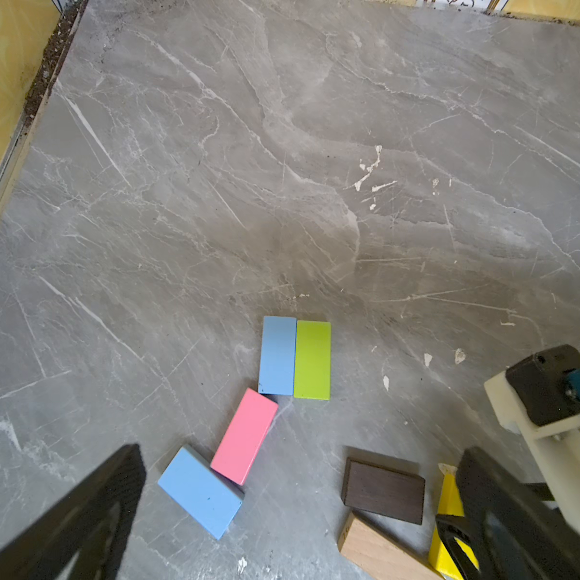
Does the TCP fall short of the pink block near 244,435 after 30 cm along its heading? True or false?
false
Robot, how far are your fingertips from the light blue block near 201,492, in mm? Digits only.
188
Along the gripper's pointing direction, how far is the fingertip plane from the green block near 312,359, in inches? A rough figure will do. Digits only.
6
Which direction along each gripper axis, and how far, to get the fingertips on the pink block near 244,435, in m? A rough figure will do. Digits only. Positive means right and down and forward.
[-0.04, 0.13, 0.11]
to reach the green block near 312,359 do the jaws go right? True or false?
true
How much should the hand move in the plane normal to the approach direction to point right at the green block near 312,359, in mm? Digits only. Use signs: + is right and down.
[16, 90]
